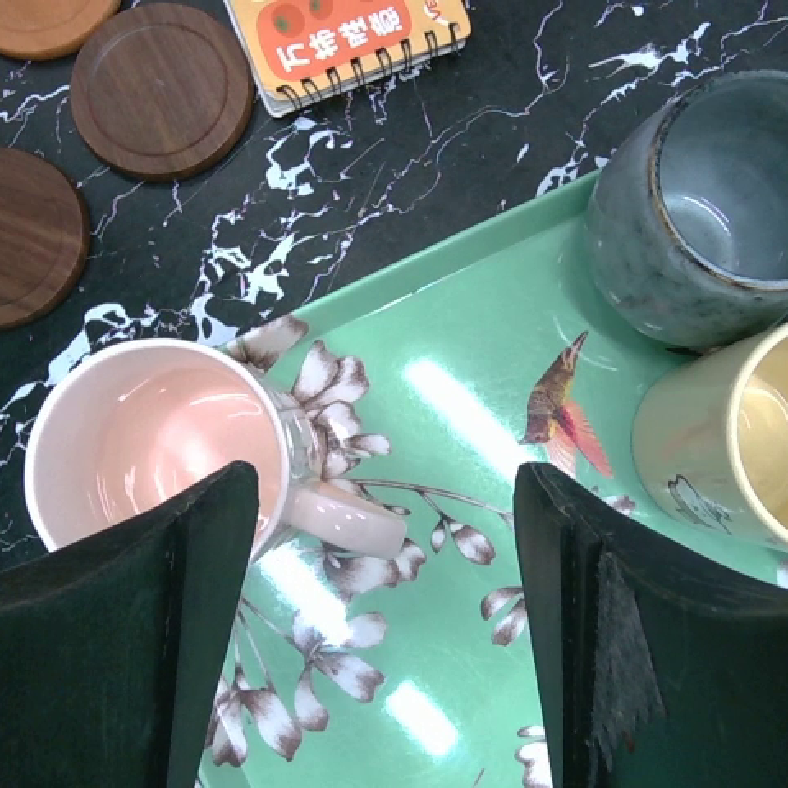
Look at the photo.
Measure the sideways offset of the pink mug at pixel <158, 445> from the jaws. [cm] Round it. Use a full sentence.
The left/right displacement of the pink mug at pixel <158, 445> relative to the tool tip is 11 centimetres left.
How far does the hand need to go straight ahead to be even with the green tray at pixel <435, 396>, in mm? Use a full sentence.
The forward distance from the fingertips along the approach axis to the green tray at pixel <435, 396> is 110 millimetres.
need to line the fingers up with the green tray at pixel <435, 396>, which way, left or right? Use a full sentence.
Compared with the jaws, the green tray at pixel <435, 396> is off to the right.
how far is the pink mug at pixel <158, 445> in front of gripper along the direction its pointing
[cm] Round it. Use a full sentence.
The forward offset of the pink mug at pixel <158, 445> from the gripper's fingertips along the tool axis is 9 centimetres.
